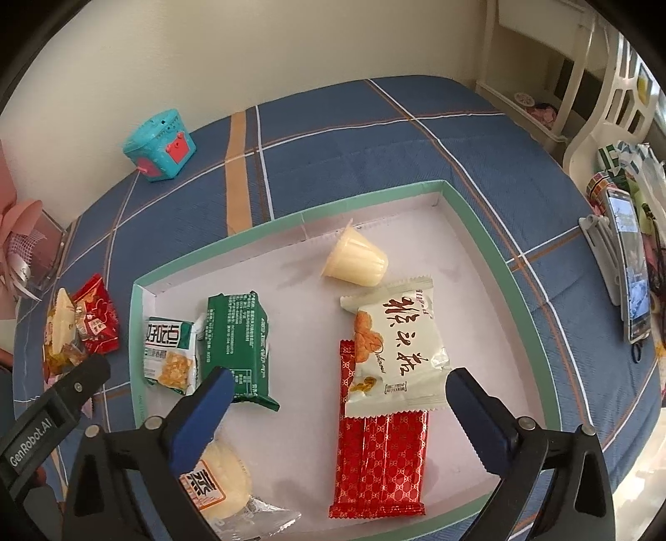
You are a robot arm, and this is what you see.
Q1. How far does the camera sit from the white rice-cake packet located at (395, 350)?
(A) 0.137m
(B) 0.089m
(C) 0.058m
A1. (A) 0.137m

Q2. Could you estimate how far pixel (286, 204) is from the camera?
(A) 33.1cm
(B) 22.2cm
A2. (B) 22.2cm

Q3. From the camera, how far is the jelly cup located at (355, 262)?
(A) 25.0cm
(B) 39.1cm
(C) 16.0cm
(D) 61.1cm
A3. (C) 16.0cm

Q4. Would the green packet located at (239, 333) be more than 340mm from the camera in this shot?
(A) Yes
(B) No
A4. (B) No

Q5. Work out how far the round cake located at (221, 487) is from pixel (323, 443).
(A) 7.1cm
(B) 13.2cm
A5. (A) 7.1cm

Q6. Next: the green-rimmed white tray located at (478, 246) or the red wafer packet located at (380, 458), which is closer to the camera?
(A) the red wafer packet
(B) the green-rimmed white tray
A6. (A) the red wafer packet

